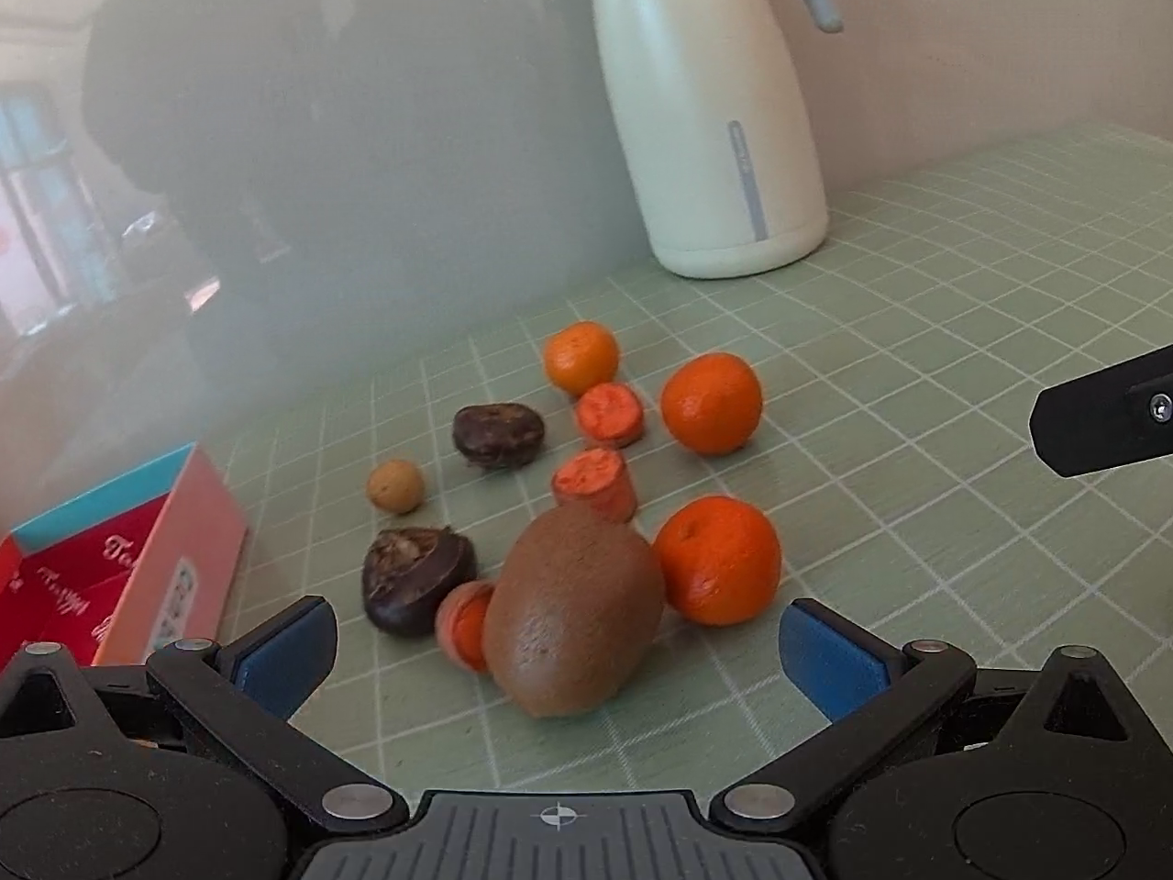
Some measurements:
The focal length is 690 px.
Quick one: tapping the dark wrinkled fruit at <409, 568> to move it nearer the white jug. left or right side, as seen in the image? Left
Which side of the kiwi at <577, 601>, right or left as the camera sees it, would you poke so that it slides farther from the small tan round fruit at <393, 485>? Left
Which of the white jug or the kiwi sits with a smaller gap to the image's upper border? The white jug
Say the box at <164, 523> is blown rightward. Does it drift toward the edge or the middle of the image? The middle
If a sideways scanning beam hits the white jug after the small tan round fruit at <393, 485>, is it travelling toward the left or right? Right
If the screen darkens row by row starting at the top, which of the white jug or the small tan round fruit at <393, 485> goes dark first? The white jug
